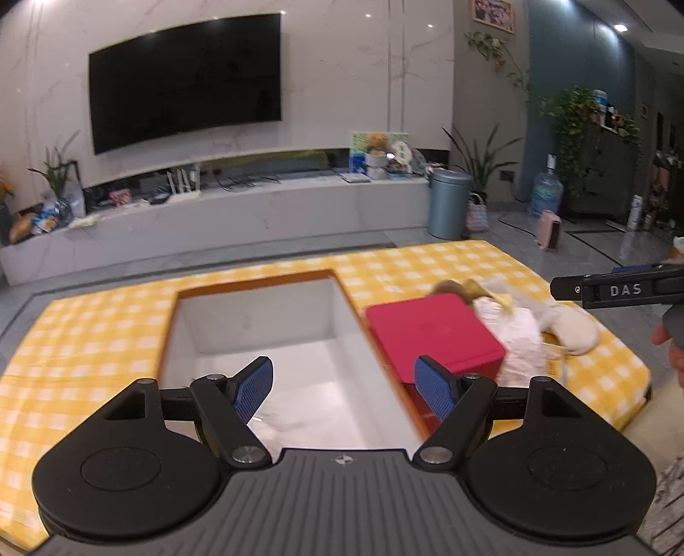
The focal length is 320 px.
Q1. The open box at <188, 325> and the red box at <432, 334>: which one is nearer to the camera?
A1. The red box

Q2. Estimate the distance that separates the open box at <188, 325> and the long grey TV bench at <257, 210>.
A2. About 1.37 metres

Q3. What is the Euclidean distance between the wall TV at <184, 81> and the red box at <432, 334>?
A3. About 1.79 metres

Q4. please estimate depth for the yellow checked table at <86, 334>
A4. About 0.44 metres

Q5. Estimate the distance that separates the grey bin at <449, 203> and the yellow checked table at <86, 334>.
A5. About 1.73 metres

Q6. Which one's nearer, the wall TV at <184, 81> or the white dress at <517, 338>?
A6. The white dress

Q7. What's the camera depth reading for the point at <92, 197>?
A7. About 1.52 metres

